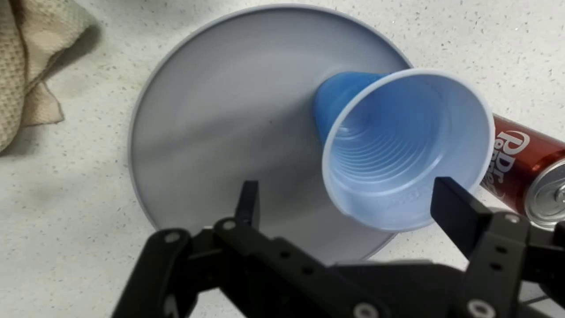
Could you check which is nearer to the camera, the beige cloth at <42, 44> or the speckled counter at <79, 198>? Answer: beige cloth
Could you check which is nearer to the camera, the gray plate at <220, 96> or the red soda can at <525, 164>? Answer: red soda can
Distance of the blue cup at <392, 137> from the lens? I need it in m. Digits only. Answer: 0.244
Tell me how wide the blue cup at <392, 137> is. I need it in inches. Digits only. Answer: 3.6
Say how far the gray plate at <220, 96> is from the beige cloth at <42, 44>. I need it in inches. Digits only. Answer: 4.9
